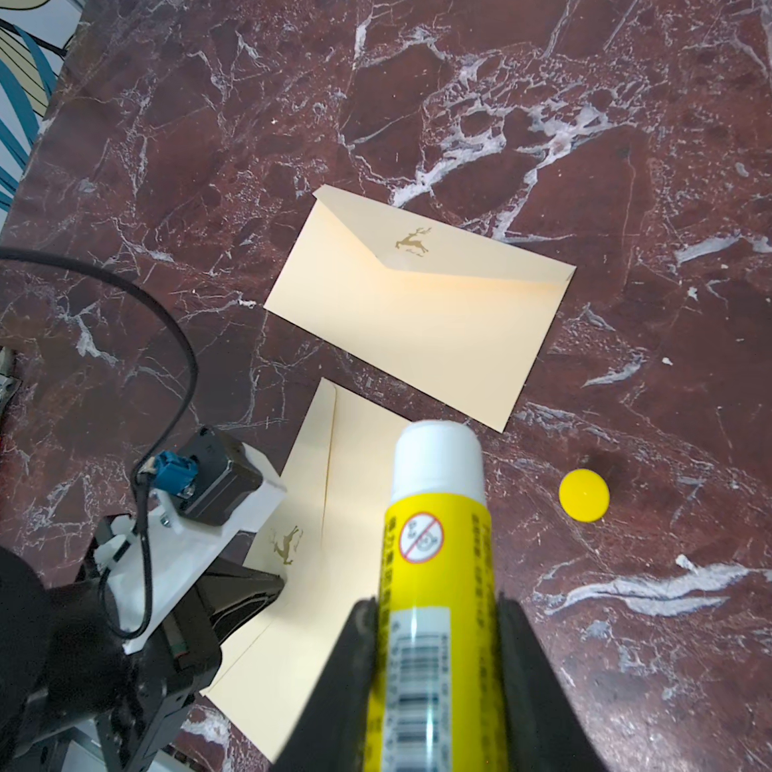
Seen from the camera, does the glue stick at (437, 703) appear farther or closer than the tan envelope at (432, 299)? closer
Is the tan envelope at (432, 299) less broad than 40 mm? no
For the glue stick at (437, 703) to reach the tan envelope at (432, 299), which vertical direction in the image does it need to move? up
